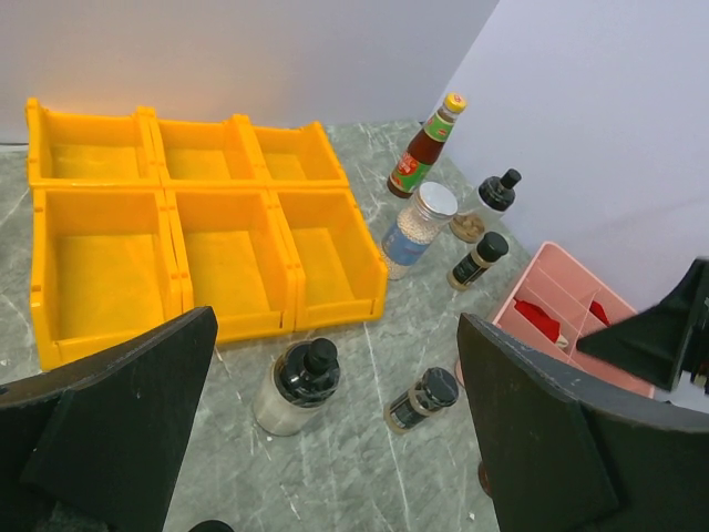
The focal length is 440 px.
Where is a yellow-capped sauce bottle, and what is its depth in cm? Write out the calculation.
Position in the image: (424, 149)
Endpoints: (394, 194), (460, 95)
Size in the image = sqrt((460 - 394)^2 + (194 - 95)^2) = 119 px
Actual size: about 19.1 cm
Distance from the camera = focal length * actual size / size in the image = 440 * 19.1 / 119 = 70.6 cm
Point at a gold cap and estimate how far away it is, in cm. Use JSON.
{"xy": [456, 102], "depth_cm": 63.2}
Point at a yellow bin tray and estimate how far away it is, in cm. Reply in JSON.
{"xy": [104, 285], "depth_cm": 47.2}
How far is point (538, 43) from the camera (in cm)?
73.7
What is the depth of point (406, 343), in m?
0.586
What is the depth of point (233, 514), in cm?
39.7
